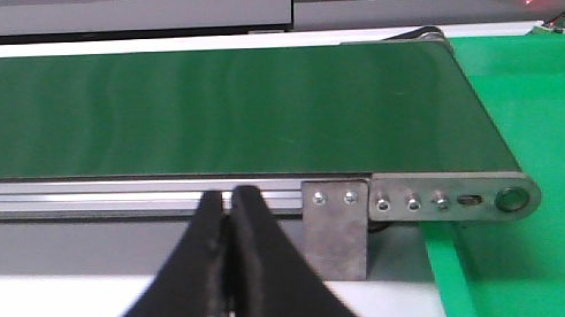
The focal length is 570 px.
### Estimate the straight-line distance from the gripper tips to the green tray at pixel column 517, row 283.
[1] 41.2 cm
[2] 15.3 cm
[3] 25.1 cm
3

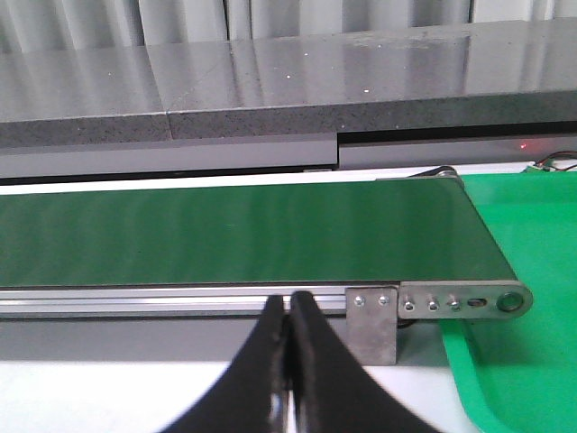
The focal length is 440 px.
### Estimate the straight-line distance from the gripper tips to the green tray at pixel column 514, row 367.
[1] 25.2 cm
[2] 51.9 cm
1

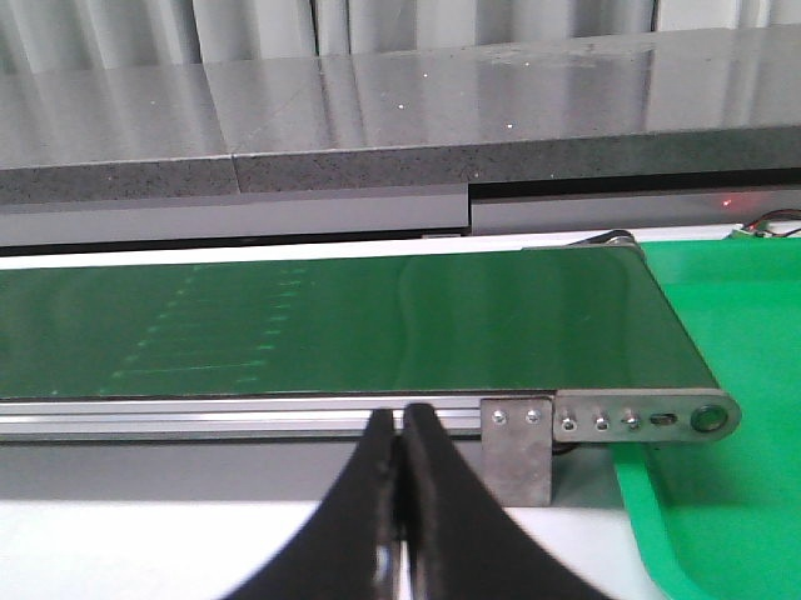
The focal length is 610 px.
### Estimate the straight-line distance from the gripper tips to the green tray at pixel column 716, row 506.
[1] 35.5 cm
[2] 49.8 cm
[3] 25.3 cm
3

